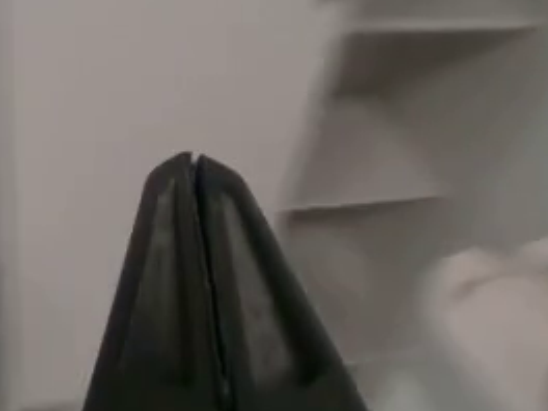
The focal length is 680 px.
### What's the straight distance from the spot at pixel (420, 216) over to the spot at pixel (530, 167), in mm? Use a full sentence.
Taking depth into account, the spot at pixel (420, 216) and the spot at pixel (530, 167) are 112 mm apart.

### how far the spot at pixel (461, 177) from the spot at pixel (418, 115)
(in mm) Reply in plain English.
Straight-line distance, the spot at pixel (461, 177) to the spot at pixel (418, 115): 69 mm.

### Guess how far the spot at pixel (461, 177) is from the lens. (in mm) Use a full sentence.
The distance from the camera to the spot at pixel (461, 177) comes out to 641 mm.

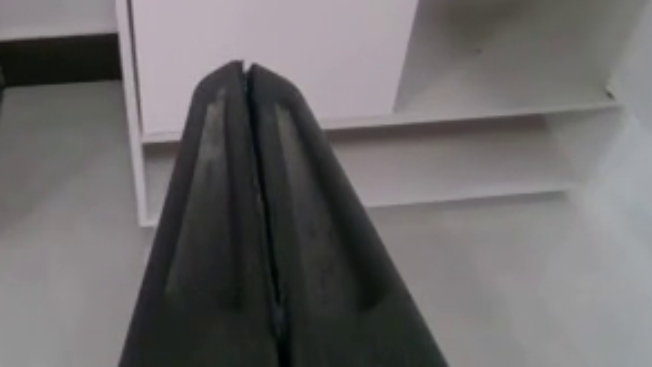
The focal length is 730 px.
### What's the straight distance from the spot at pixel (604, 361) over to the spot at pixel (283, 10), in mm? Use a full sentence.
Taking depth into account, the spot at pixel (604, 361) and the spot at pixel (283, 10) are 407 mm apart.

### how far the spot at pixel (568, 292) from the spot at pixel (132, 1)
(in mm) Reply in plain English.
Straight-line distance, the spot at pixel (568, 292) to the spot at pixel (132, 1): 478 mm.

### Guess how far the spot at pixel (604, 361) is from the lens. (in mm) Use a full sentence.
The distance from the camera to the spot at pixel (604, 361) comes out to 684 mm.

